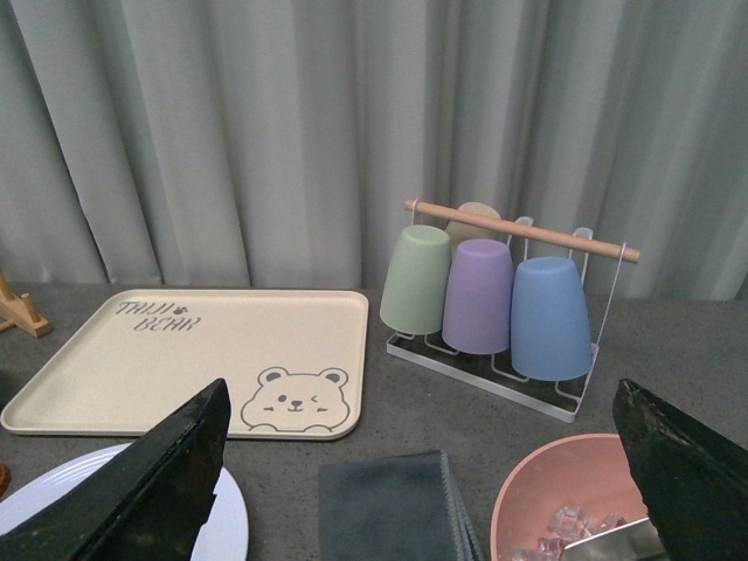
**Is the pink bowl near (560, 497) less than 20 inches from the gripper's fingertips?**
Yes

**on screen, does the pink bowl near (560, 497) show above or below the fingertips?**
Below

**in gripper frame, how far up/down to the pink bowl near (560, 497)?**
Down 9.5 inches

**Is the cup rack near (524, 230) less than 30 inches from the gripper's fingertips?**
Yes

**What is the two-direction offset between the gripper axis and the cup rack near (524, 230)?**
Right 5.8 inches, down 4.9 inches

